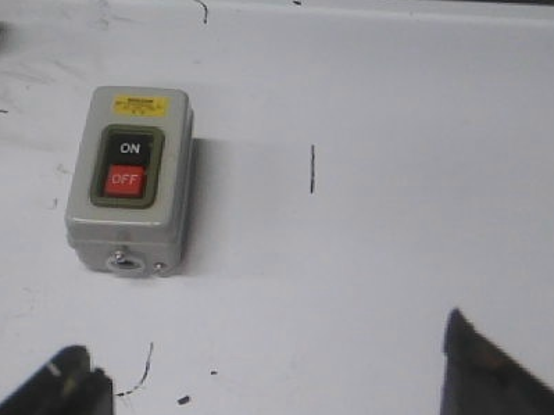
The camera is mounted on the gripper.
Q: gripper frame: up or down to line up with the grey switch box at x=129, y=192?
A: Down
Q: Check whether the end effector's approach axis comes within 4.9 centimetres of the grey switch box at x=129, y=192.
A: No
